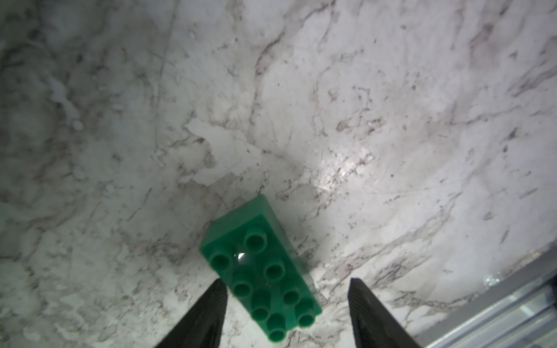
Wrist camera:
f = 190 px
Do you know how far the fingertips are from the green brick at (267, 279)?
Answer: I'd put it at 0.022 m.
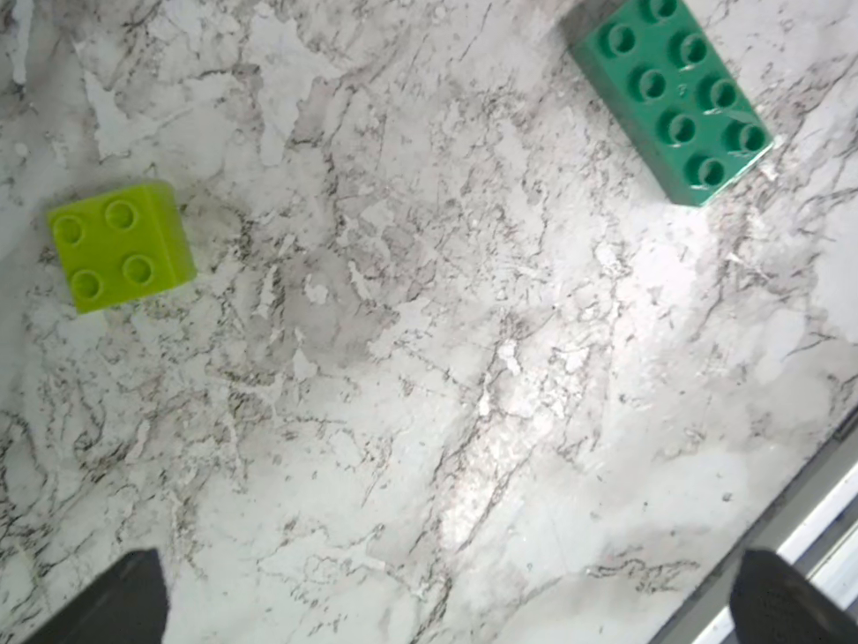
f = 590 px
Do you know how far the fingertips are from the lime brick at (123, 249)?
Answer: I'd put it at 0.134 m.
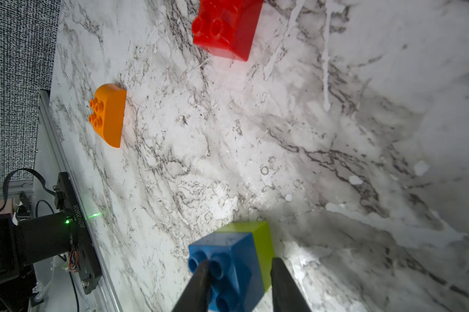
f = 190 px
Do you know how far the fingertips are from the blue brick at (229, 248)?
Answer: I'd put it at 0.018 m.
